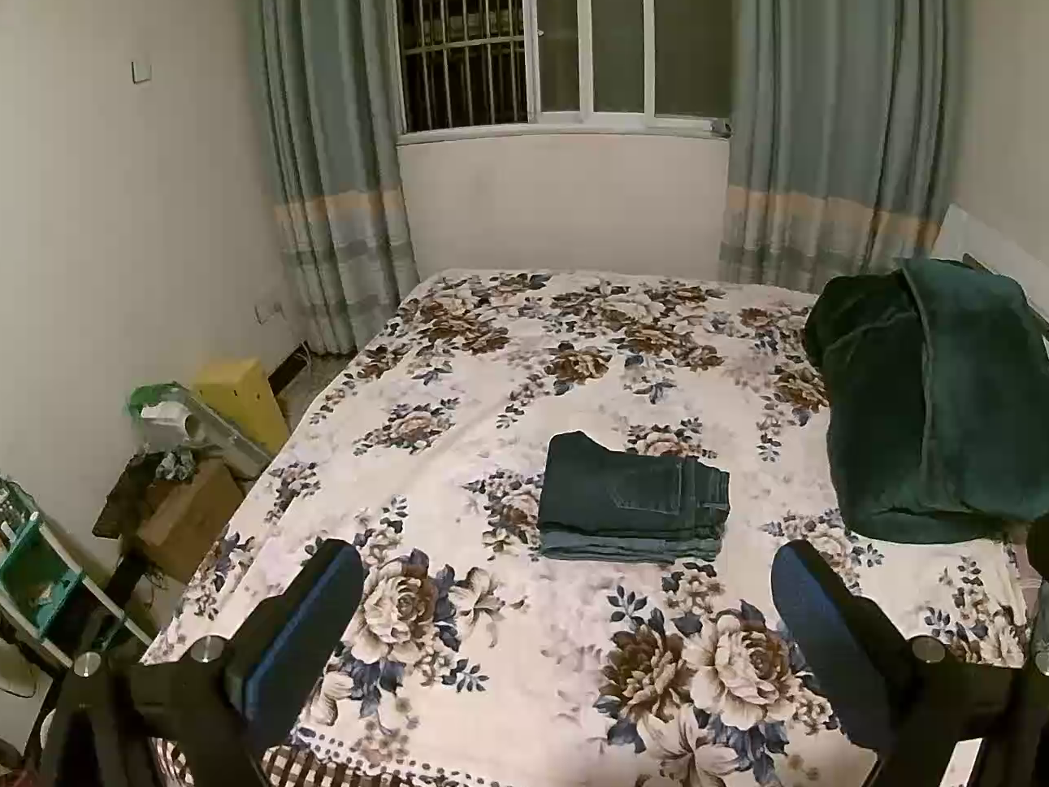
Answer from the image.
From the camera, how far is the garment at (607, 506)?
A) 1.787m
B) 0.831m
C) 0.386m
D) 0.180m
B
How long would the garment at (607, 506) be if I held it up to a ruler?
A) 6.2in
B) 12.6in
B
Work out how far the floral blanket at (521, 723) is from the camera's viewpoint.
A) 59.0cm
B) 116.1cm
A
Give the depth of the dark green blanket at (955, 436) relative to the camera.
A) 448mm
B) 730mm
B
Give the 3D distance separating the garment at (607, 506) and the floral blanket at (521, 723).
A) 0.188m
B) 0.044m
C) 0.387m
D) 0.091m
C
